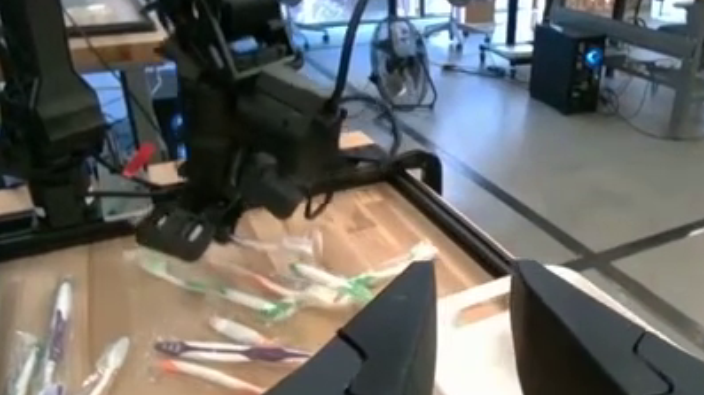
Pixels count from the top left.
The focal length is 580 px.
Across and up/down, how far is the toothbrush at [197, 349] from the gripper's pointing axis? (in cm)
19.3 cm left, then 22.0 cm down
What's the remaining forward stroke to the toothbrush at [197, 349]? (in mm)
284 mm
